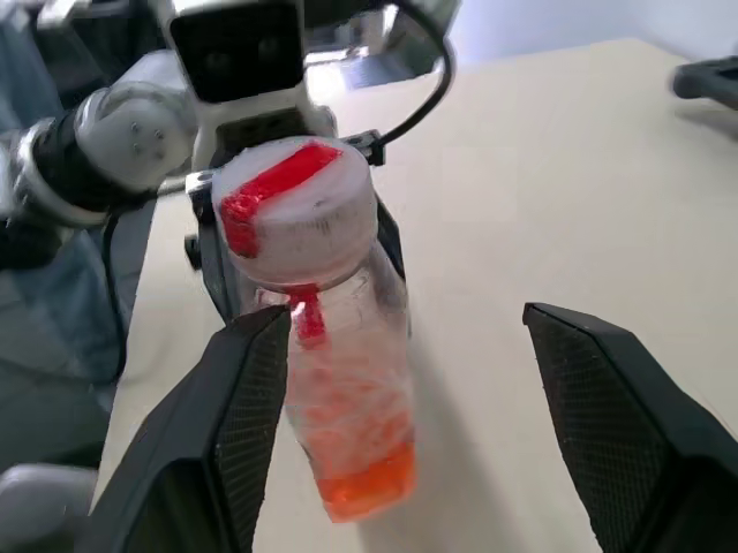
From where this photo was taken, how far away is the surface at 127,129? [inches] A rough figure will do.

10 in.

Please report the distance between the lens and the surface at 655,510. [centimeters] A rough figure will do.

It's roughly 6 cm from the lens.

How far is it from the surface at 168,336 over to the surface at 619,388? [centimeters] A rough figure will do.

They're about 36 cm apart.

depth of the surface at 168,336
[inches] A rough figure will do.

Estimated at 15 in.

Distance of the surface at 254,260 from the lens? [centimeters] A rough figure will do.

It's about 11 cm away.

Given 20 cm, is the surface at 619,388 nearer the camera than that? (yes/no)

yes

